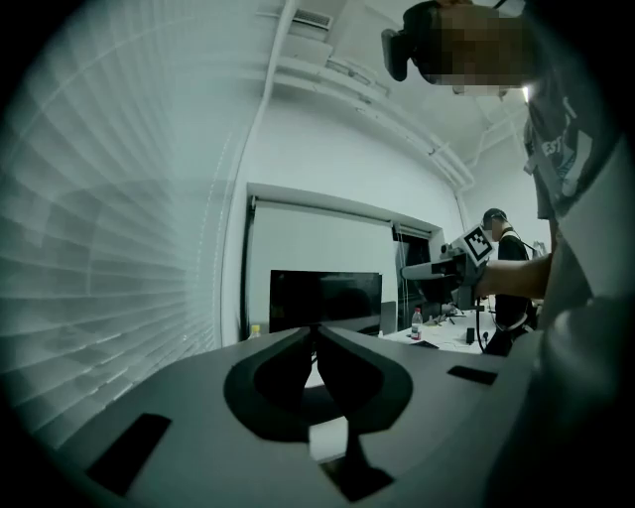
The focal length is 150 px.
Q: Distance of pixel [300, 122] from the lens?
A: 39.2 inches
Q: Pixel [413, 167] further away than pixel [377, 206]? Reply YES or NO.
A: YES
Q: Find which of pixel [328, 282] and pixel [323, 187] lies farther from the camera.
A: Pixel [323, 187]
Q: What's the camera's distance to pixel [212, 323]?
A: 16.9 inches
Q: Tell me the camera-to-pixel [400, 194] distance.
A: 48.8 inches
